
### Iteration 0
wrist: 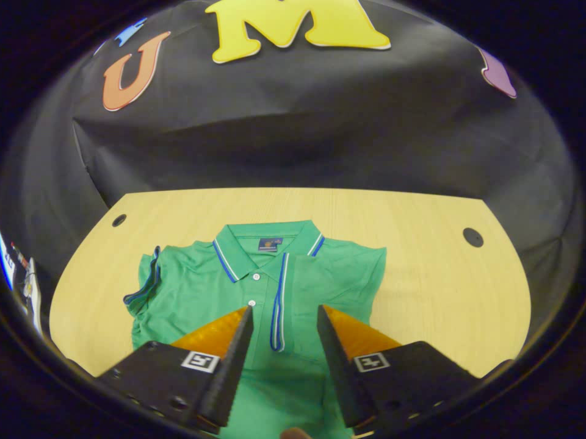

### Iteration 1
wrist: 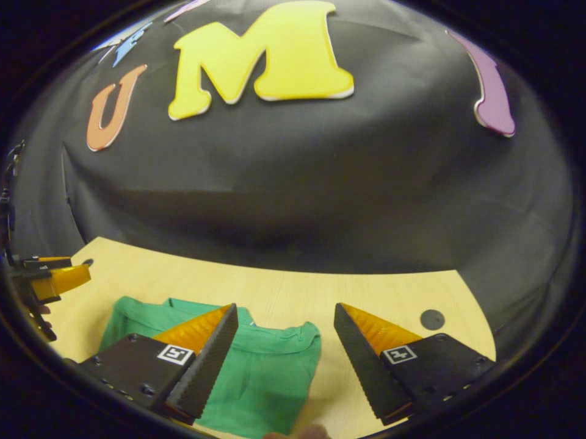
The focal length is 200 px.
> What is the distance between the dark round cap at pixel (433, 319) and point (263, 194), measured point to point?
381 mm
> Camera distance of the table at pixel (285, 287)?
320 mm
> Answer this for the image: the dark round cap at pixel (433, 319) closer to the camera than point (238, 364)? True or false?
False
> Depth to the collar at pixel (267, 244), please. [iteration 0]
285 mm
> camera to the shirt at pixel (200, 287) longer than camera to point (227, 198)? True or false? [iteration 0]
False
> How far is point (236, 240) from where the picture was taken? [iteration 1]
384 mm
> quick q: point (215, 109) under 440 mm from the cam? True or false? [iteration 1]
True
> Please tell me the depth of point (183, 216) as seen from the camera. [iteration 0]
362 mm
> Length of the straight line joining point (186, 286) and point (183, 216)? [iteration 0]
196 mm
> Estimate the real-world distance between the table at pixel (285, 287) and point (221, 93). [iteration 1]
394 mm
